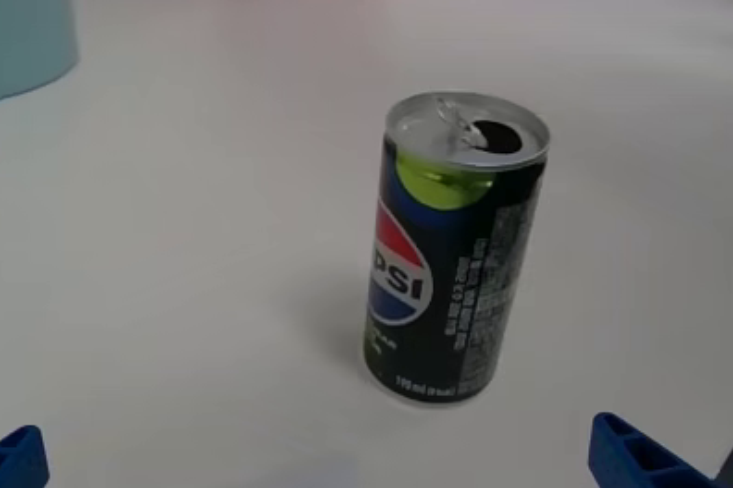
> Jaw opening for the small aluminium drink can?
About 50 millimetres
> The small aluminium drink can, length end to end?
About 114 millimetres
> Depth to the small aluminium drink can, please.
About 230 millimetres
